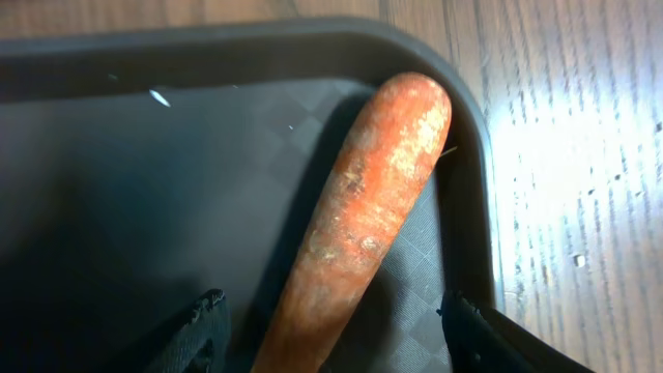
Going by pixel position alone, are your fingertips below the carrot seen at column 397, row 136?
Yes.
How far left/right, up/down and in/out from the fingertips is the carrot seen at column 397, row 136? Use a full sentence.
The arm brings its fingertips to the carrot by translating the gripper 19 millimeters right, 43 millimeters up and 21 millimeters forward.
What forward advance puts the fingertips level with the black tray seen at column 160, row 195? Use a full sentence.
Only counting the approach direction, the black tray is forward of the fingertip plane by 30 millimeters.
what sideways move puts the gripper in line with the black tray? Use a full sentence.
Relative to the jaws, the side-to-side position of the black tray is 58 millimeters left.
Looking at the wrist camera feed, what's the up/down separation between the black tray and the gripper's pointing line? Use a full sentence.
Seen from the wrist camera, the black tray sits off the gripper axis vertically, at 19 millimeters up.
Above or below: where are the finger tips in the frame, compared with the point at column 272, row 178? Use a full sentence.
In the frame, the finger tips are below the point at column 272, row 178.
